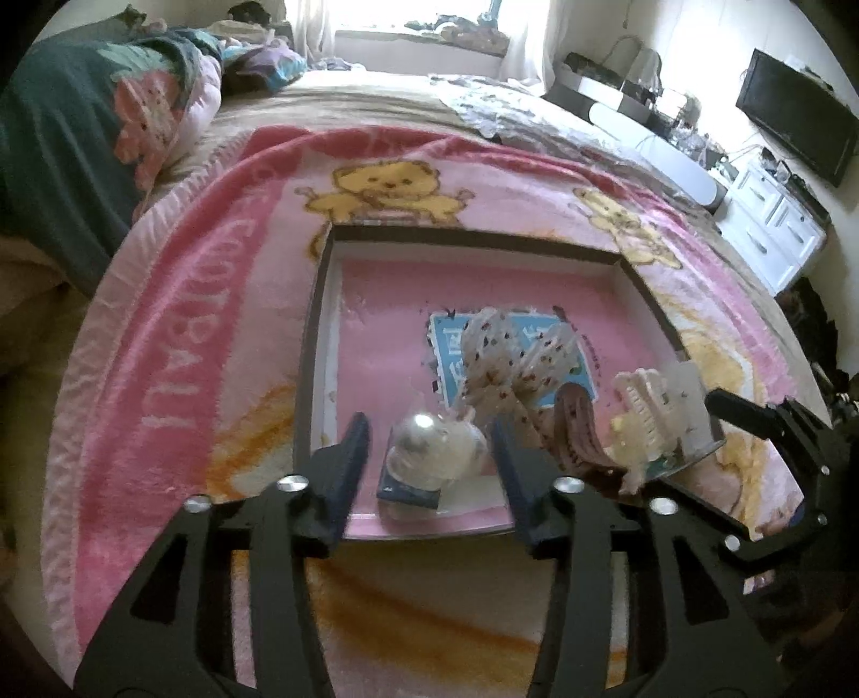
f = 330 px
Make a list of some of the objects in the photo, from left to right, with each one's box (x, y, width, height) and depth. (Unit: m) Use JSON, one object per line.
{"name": "pink shallow box", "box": [294, 226, 430, 313], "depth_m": 0.257}
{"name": "dark blue small box", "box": [376, 464, 64, 46], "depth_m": 0.147}
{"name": "blue patterned card", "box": [429, 312, 169, 94], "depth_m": 0.242}

